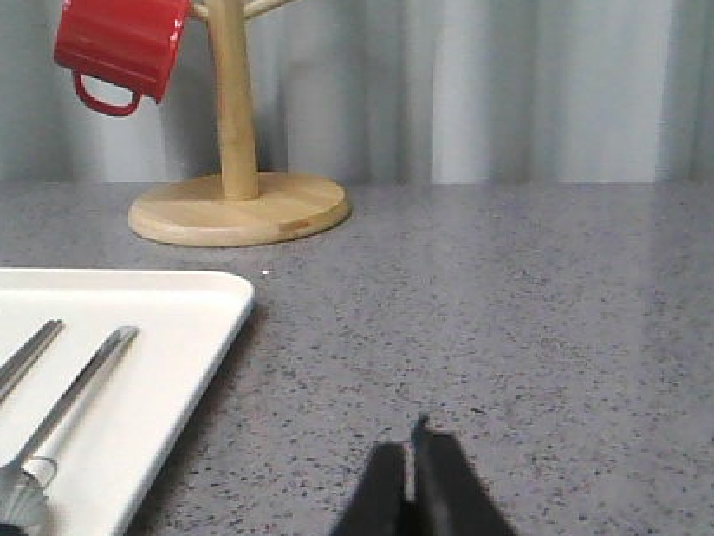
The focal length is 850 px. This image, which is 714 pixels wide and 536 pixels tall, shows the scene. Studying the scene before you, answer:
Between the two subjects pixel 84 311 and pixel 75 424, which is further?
pixel 84 311

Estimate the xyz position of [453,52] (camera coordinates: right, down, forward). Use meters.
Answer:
(0.072, -0.160, 0.634)

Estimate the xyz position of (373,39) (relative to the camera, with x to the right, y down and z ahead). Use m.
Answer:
(0.013, -0.174, 0.652)

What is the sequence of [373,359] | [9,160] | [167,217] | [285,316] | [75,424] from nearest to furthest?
[75,424] → [373,359] → [285,316] → [167,217] → [9,160]

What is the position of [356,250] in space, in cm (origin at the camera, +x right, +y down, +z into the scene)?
(0.0, -1.1, 52.4)

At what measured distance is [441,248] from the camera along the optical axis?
523 millimetres

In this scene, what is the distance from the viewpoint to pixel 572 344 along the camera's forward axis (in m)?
0.394

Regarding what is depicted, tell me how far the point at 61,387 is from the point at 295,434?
0.111 meters

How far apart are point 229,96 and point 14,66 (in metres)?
0.228

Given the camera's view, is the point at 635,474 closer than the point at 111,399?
Yes

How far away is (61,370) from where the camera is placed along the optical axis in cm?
38.5

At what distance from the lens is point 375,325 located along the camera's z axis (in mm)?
422

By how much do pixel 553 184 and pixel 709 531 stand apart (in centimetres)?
42.3

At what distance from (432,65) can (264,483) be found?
1.392ft

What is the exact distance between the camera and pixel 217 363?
365mm

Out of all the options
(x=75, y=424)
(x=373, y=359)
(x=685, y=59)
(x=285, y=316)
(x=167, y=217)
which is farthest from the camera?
(x=685, y=59)

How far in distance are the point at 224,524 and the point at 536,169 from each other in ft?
1.526

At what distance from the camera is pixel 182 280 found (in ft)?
1.495

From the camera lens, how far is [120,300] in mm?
455

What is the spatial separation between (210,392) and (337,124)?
348mm

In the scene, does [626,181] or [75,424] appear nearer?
[75,424]

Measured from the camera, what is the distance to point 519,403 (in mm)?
344

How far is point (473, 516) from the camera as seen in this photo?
0.295 ft
